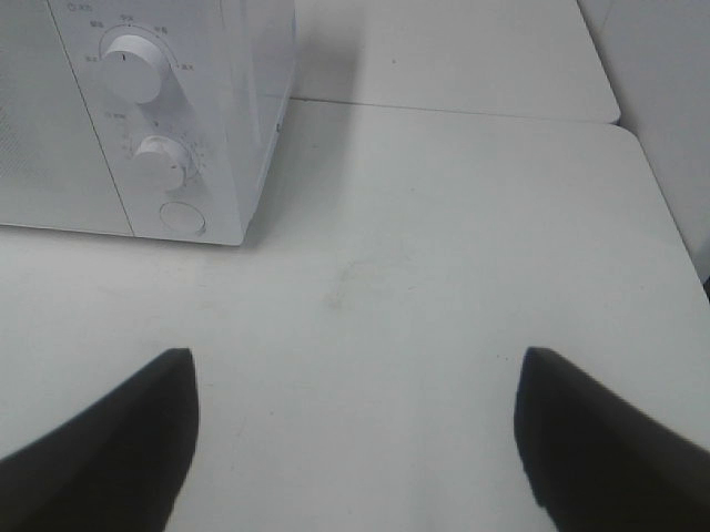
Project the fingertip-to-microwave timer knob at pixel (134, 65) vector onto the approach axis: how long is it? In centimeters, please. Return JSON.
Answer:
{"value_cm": 24.0}
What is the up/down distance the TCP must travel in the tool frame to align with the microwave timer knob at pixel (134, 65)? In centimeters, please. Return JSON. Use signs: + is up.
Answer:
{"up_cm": 5.4}
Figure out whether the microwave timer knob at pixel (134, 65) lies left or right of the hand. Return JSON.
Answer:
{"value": "left"}
